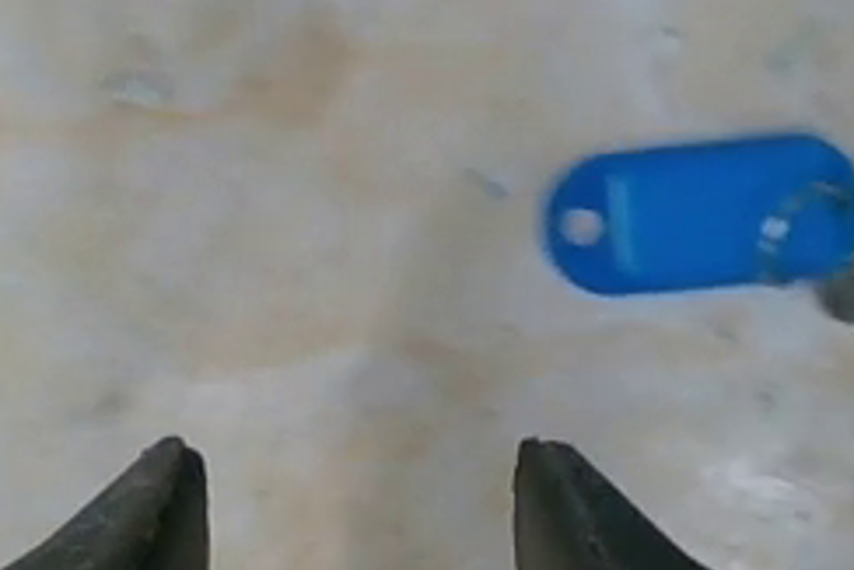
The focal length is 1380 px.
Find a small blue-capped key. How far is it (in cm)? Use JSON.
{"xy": [733, 211], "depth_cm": 20.6}
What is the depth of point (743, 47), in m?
0.212
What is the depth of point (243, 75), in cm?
21.6
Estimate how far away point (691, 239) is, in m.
0.207
